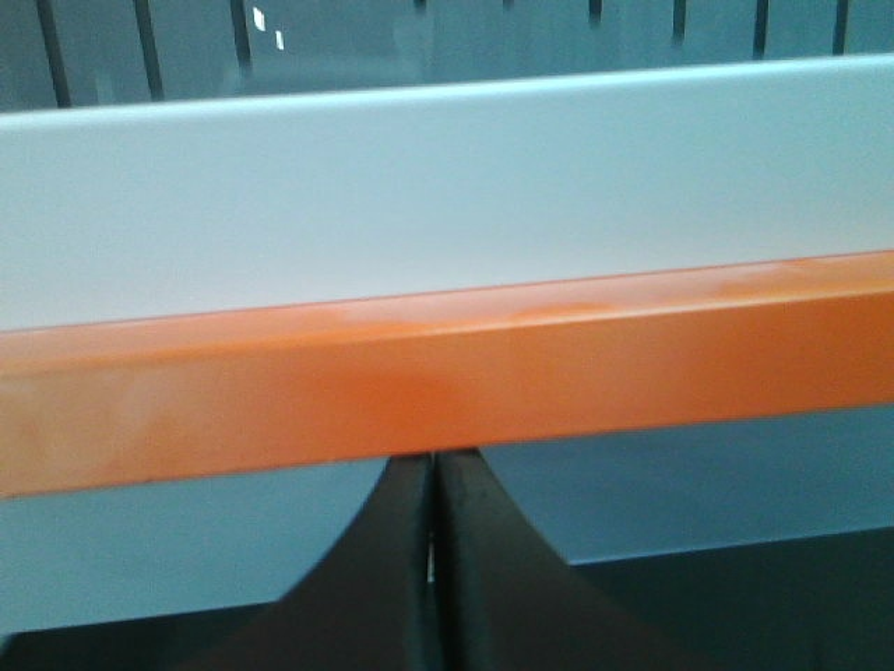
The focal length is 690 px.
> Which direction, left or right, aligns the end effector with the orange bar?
left
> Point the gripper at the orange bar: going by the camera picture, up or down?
up
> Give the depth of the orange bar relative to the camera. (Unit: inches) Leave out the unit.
5
